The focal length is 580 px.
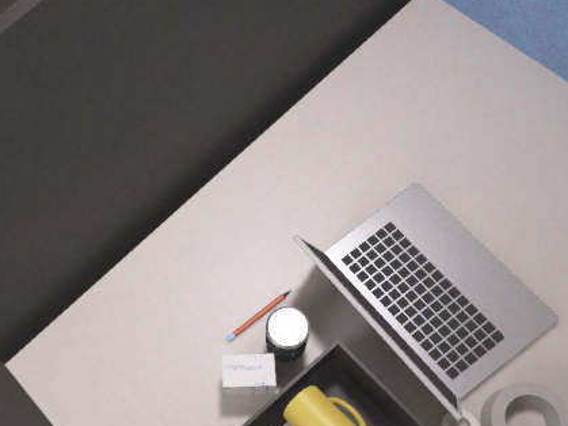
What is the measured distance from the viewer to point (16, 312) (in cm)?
91.9

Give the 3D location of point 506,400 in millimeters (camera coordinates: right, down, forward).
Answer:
(329, 283, 900)

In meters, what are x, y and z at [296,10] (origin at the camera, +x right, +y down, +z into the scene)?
(0.014, -0.323, 1.001)

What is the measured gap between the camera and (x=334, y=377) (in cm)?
95.0

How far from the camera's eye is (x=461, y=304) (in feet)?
3.27

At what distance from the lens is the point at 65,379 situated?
93.6 cm

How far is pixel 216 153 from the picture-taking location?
43.87 inches

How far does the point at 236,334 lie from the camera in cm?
96.9

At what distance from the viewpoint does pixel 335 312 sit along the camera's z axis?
3.280ft

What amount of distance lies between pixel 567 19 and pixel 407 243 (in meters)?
0.46

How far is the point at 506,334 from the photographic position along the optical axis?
980mm

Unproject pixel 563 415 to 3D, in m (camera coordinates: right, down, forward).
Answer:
(0.405, 0.300, 0.894)

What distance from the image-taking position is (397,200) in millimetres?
1077
